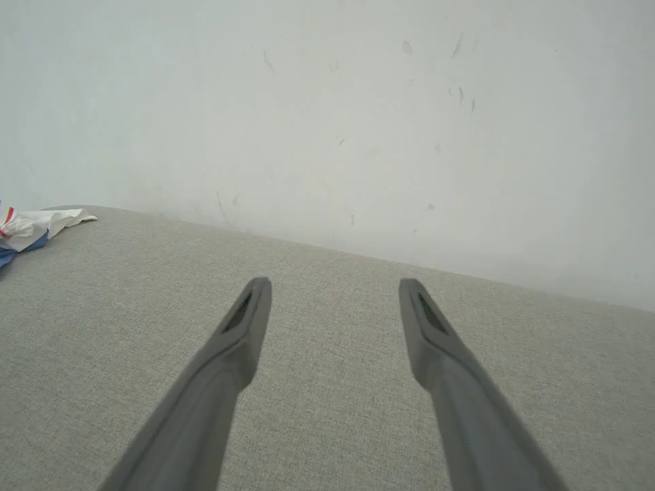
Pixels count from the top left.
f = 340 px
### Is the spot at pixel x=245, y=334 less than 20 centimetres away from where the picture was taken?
Yes

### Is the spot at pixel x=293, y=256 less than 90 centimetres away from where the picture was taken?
Yes

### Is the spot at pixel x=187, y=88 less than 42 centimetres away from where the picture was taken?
No

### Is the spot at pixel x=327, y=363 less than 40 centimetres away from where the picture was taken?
Yes

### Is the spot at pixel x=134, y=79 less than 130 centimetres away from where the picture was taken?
Yes

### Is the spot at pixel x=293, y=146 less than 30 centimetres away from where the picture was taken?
No

